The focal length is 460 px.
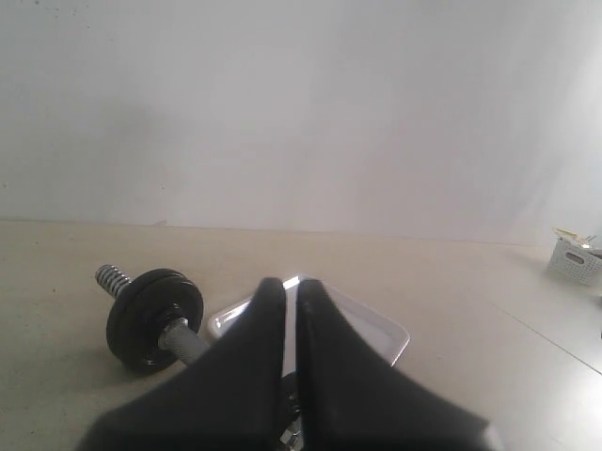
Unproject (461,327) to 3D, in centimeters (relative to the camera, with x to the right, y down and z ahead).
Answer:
(27.1, 20.5, 77.9)

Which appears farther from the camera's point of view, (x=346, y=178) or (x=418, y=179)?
(x=418, y=179)

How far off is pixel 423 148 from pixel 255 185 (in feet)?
1.453

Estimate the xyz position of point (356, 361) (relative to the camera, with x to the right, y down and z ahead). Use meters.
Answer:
(0.010, 0.027, 0.081)

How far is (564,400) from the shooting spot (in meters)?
0.655

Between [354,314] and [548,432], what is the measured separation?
278mm

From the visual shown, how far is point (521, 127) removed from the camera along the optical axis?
49.66 inches

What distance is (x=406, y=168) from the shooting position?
1.064 metres

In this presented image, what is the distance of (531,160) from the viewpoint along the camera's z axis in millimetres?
1370

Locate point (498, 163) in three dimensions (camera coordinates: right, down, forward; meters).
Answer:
(0.544, -0.115, 1.277)

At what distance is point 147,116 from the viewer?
2.197 feet

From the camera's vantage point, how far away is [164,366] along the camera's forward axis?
435mm

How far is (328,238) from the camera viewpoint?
1.001 metres

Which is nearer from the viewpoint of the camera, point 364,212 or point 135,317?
point 135,317

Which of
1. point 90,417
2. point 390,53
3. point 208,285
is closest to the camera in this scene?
point 90,417

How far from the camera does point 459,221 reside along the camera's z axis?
51.28 inches

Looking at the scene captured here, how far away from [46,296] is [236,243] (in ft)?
1.151

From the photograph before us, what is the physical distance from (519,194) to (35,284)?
1.334m

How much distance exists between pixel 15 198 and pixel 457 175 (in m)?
0.973

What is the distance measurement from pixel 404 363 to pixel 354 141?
46.3 cm

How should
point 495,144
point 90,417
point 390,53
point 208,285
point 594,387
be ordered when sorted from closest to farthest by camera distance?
point 90,417, point 208,285, point 594,387, point 390,53, point 495,144

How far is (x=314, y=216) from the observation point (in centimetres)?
96.0
